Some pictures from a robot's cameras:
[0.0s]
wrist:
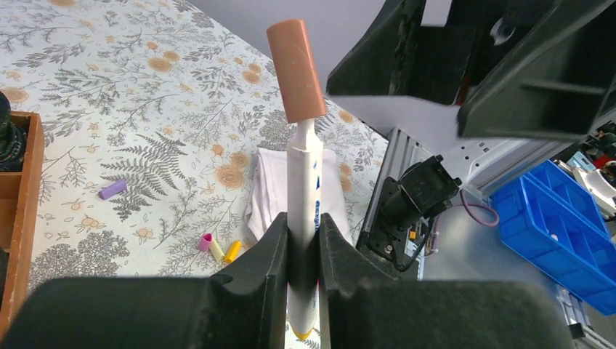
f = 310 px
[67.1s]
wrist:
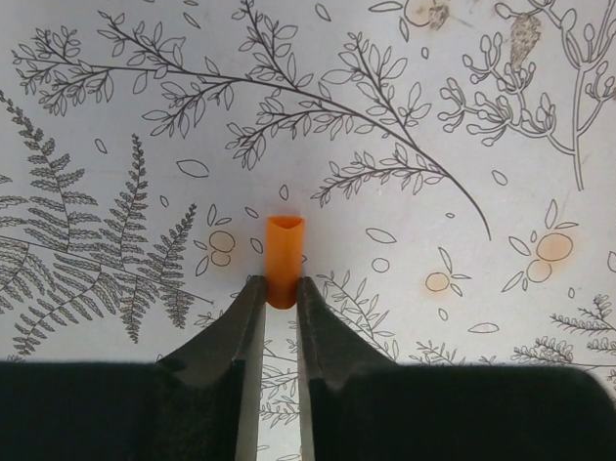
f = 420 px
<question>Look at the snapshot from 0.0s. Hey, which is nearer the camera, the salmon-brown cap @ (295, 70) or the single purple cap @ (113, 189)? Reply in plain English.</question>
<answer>The salmon-brown cap is the nearer one.</answer>
